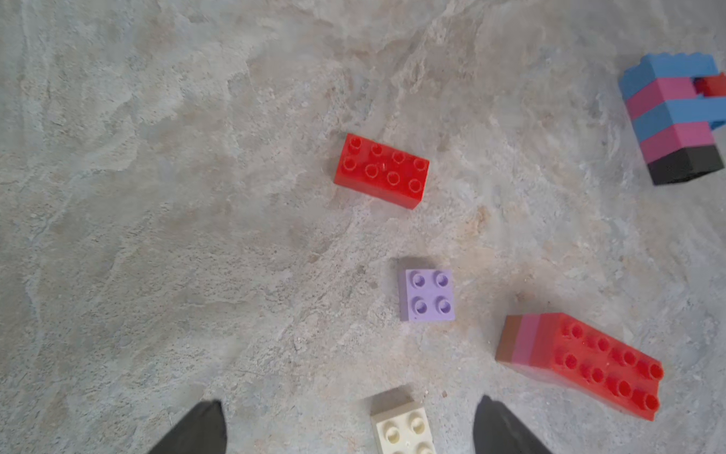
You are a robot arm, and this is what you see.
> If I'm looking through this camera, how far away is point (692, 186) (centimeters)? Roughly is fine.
The camera is 31 centimeters from point (692, 186).
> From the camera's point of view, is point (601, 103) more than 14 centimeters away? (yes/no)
Yes.
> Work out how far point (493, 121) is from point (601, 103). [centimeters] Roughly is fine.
Close to 10 centimeters.
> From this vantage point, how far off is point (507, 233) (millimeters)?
About 270 millimeters from the camera.
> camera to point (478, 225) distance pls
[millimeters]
I'd estimate 268 millimeters.
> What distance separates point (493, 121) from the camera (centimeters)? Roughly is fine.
I'd estimate 29 centimeters.
